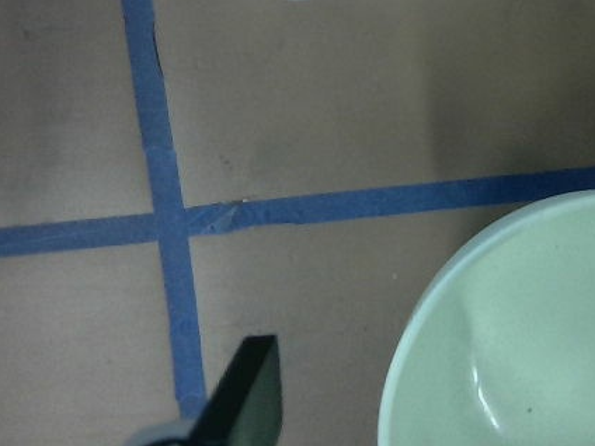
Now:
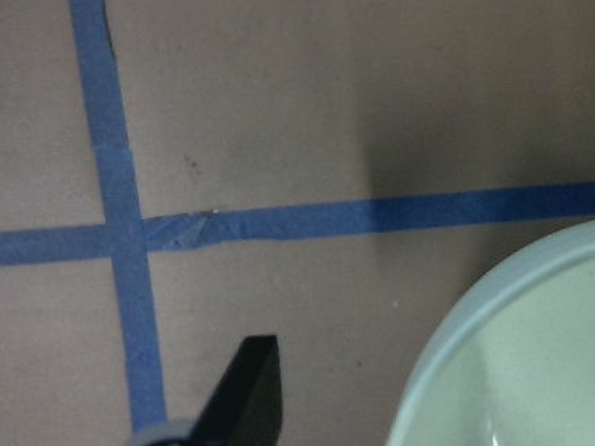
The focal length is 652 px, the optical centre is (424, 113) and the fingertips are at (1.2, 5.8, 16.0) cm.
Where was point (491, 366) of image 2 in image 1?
[474, 324]
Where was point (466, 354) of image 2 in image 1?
[451, 313]
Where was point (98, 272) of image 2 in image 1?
[148, 254]
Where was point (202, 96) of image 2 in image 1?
[234, 105]
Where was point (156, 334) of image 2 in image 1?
[195, 306]
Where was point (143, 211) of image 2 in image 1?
[185, 201]
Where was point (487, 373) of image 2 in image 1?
[471, 331]
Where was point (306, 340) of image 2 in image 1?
[320, 308]
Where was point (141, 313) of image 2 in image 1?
[182, 288]
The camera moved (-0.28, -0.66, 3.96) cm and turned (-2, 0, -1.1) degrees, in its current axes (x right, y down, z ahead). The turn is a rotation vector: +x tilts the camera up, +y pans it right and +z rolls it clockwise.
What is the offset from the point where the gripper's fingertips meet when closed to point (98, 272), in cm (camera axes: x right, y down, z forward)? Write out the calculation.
Match in image 1: (148, 254)
Lens distortion: small
Without the rotation = (148, 254) rotated by (2, 0, 1.1) degrees = (147, 225)
Disparity in x = 147 - 98 = 49 px
Pixels from centre = 147 - 424 = -277 px
Depth = (focal length * move right - pixels from centre * move ahead) / disparity = (652 * (-0.28) - (-277) * 3.96) / 49 = (-182.56 - (-1096.92)) / 49 = 914.36 / 49 = 18.7 cm
Right of the camera = (x - centre x) * depth / focal length = (98 - 424) * 18.7 / 652 = -9.3 cm
Down from the camera = (y - centre y) * depth / focal length = (272 - 113) * 18.7 / 652 = 4.6 cm
Offset = (right, down, depth) - fingertips = (-9.3, 4.6, 18.7) - (1.2, 5.8, 16.0) = (-10.5, -1.2, 2.7) cm
Is that point where the fingertips would close? no
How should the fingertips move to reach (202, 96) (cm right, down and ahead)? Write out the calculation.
Match in image 1: (234, 105)
Lens distortion: small
Without the rotation = (234, 105) rotated by (2, 0, 1.1) degrees = (234, 79)
Disparity in x = 234 - 202 = 32 px
Pixels from centre = 234 - 424 = -190 px
Depth = (focal length * move right - pixels from centre * move ahead) / disparity = (652 * (-0.28) - (-190) * 3.96) / 32 = (-182.56 - (-752.4)) / 32 = 569.84 / 32 = 17.8 cm
Right of the camera = (x - centre x) * depth / focal length = (202 - 424) * 17.8 / 652 = -6.1 cm
Down from the camera = (y - centre y) * depth / focal length = (96 - 113) * 17.8 / 652 = -0.5 cm
Offset = (right, down, depth) - fingertips = (-6.1, -0.5, 17.8) - (1.2, 5.8, 16.0) = (-7.3, -6.3, 1.8) cm
Is that point where the fingertips would close? no
